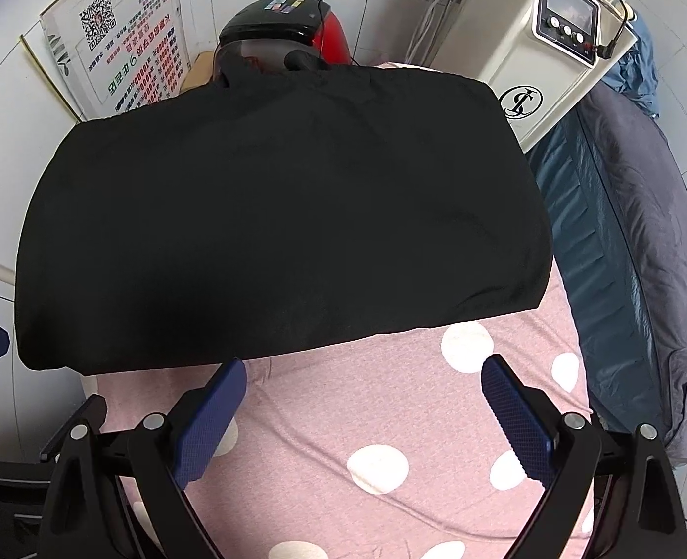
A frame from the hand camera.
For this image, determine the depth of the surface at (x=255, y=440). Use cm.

29.1 cm

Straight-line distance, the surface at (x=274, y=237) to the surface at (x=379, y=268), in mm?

81 mm

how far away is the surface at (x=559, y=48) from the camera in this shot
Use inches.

15.8 in

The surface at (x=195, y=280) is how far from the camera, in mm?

197 mm

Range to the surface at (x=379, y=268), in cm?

22.8 cm

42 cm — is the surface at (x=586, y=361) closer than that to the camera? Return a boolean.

False

